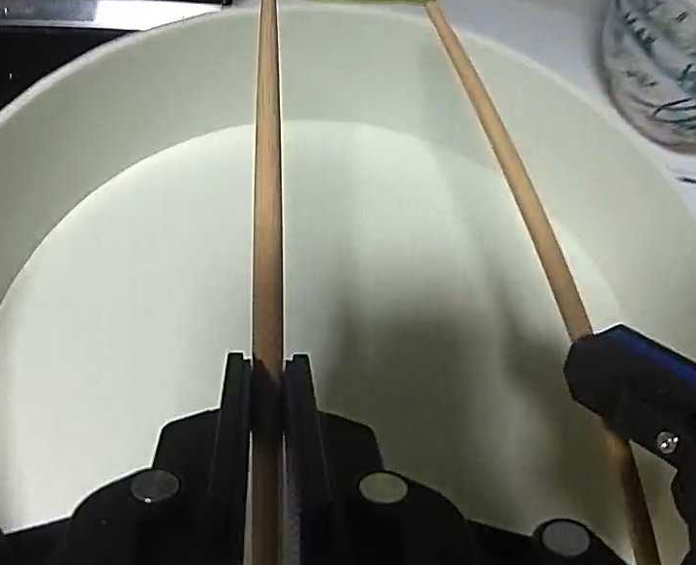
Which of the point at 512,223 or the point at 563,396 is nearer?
the point at 563,396

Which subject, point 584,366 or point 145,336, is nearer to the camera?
point 584,366

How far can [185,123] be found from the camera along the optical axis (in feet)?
0.744

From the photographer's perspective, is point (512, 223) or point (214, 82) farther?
point (512, 223)

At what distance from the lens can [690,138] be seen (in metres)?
0.305

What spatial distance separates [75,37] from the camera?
286 millimetres

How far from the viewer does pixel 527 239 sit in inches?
9.80

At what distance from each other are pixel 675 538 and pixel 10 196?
256mm

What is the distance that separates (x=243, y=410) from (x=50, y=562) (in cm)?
4.4

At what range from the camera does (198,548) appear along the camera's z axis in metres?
0.072

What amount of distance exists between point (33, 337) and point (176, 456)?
13.0cm

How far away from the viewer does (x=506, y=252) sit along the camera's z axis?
0.244m

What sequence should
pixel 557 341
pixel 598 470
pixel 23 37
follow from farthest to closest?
pixel 23 37 > pixel 557 341 > pixel 598 470

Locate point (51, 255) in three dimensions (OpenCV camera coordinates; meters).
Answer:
(-0.111, -0.009, 0.204)

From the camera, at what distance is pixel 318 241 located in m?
0.230

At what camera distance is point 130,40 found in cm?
18.5

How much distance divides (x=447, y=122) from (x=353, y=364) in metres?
0.113

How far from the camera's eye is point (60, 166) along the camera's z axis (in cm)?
19.5

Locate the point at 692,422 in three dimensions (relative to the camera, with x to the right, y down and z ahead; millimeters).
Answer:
(77, 32, 113)

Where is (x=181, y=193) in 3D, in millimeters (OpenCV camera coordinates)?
(-65, -35, 226)

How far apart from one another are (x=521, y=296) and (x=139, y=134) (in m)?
0.166

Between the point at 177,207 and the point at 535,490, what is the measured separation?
0.570 ft

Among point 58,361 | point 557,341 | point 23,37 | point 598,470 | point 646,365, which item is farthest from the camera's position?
point 23,37
